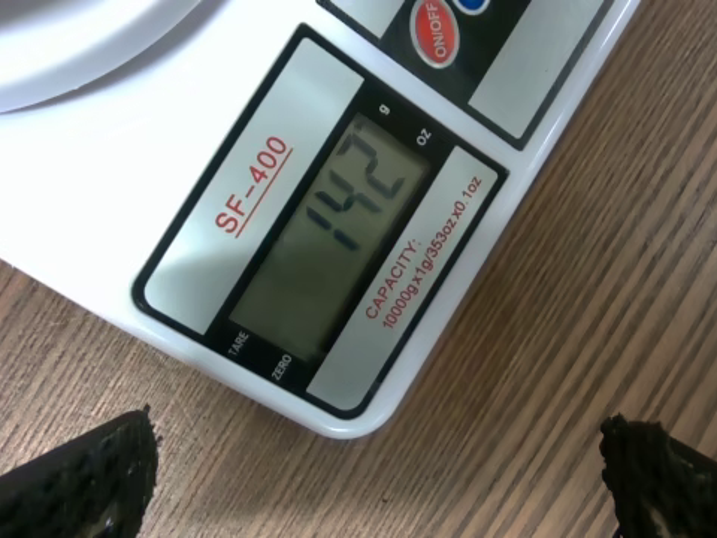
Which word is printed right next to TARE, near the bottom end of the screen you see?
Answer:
Zero
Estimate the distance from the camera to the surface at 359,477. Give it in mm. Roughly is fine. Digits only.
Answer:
126
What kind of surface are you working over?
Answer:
It is a brown surface with a striped wood grain.
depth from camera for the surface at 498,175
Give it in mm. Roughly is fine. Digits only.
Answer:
108
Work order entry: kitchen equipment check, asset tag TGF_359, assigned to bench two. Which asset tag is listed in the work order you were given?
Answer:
TGF_359
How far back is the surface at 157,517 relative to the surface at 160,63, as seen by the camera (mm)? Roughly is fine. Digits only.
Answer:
26
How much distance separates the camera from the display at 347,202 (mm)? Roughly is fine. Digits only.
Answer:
105
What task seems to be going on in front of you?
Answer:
Something seems to be getting weighed or a reading is being checked.
